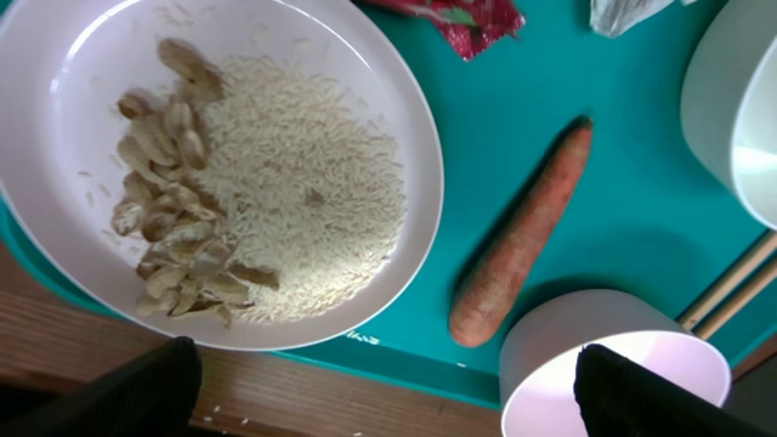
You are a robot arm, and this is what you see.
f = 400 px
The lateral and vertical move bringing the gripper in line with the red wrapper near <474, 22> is 31 mm right and 74 mm up.
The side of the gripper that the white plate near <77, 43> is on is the left.
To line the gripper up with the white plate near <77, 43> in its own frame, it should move 114 mm left and 67 mm up.
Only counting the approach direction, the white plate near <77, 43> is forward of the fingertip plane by 86 mm.
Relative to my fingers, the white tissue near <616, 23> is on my right.
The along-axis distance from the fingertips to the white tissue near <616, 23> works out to 95 mm.
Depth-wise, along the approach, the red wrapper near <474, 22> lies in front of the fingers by 90 mm.
